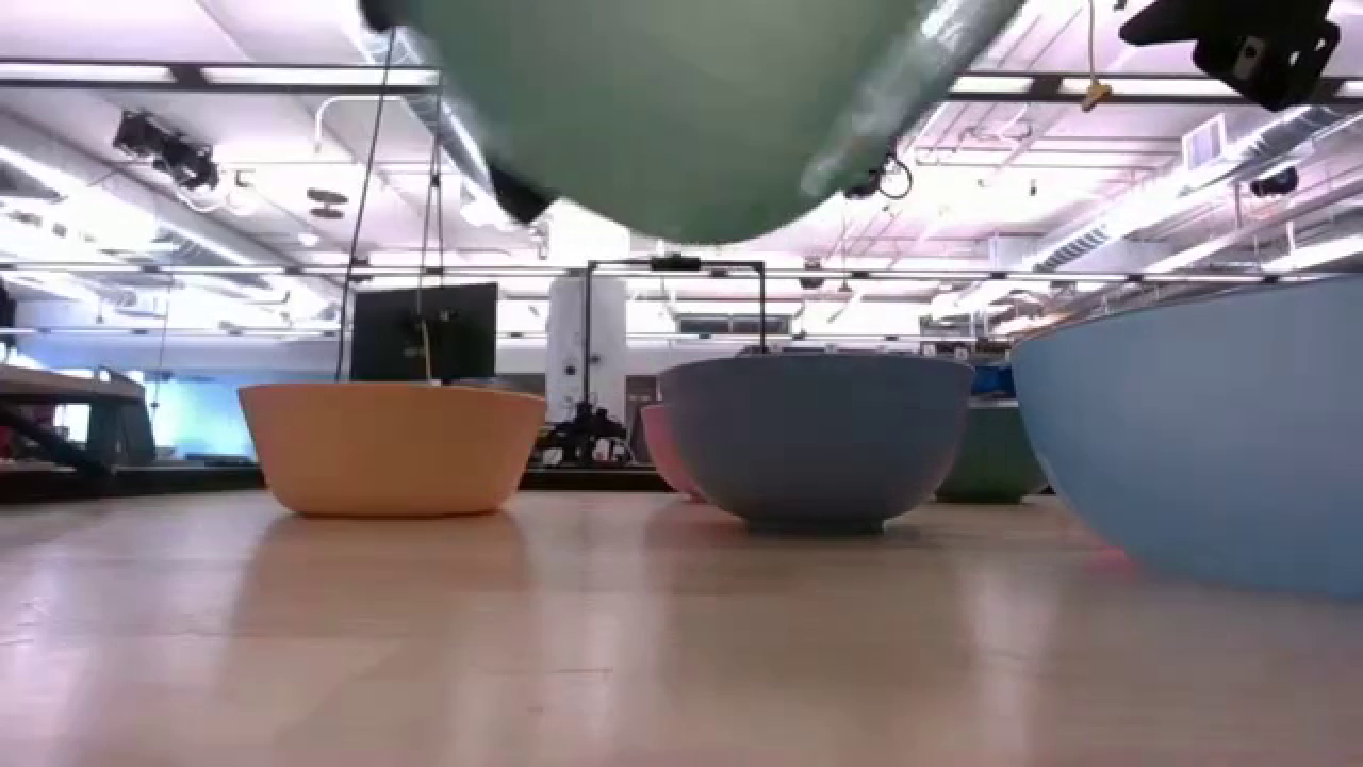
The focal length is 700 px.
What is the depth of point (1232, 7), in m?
0.285
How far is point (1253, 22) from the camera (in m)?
0.287
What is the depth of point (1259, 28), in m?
0.290
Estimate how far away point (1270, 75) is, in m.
0.341
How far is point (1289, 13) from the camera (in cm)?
28.5
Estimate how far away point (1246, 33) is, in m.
0.291
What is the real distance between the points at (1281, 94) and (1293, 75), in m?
0.011
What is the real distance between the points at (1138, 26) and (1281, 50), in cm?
7.2
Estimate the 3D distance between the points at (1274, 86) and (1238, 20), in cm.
7.9
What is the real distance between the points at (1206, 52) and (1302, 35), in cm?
6.9
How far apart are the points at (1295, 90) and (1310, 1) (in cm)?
5.5
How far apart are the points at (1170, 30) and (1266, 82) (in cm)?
9.7
